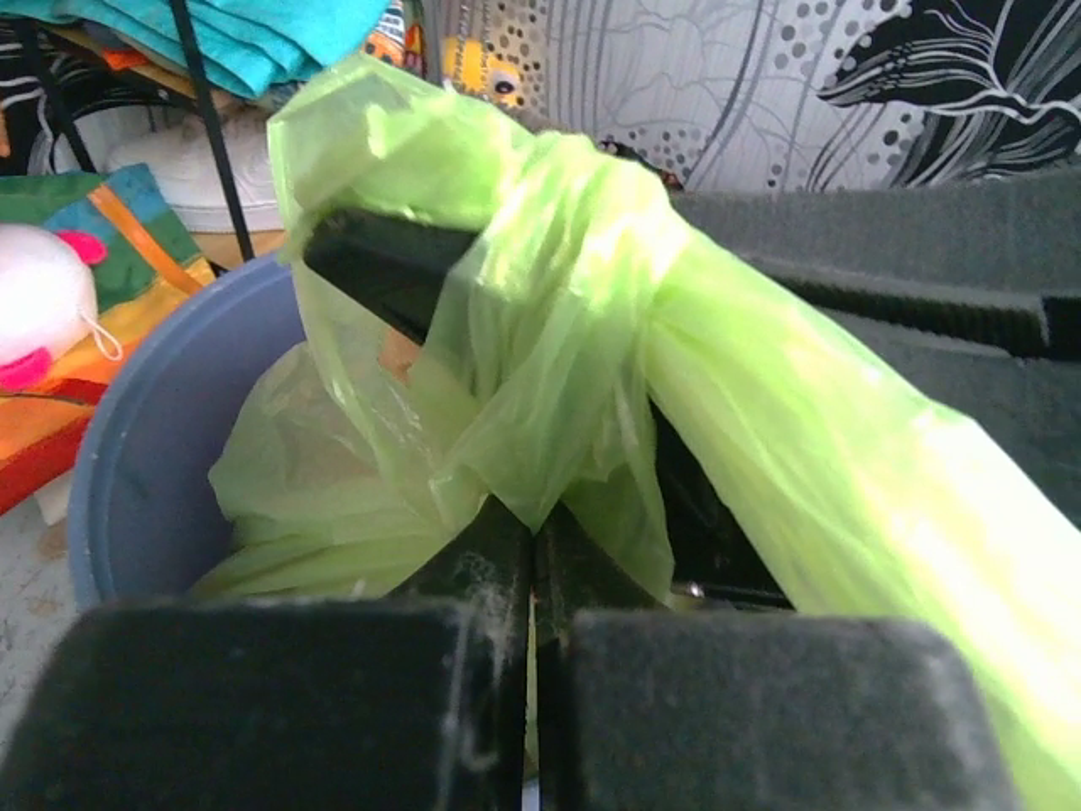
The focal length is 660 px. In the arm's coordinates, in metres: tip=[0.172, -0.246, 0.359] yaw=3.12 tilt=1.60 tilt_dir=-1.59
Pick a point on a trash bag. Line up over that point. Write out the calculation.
Trash bag: at (592, 308)
Spot straight below the gripper: (533, 483)
Offset right in the image ≈ 0.000 m
Offset up in the image ≈ -0.009 m, ignoring height (the point only appears above the landing spot because of the viewpoint)
Image right, in the arm's axes = (cos(yaw), sin(yaw)) = (cos(3.12), sin(3.12)) = (-1.000, 0.022)
Image up, in the arm's axes = (-sin(yaw), cos(yaw)) = (-0.022, -1.000)
Move = offset right · image right + offset up · image up = 0.000 · (-1.000, 0.022) + (-0.009) · (-0.022, -1.000) = (0.000, 0.009) m
Goal = tip + move = (0.172, -0.246) + (0.000, 0.009) = (0.172, -0.237) m
Distance to move = √(0.000² + 0.009²) = 0.009 m
Lined up before moving (within 0.02 m)? 0.009 < 0.02, so yes
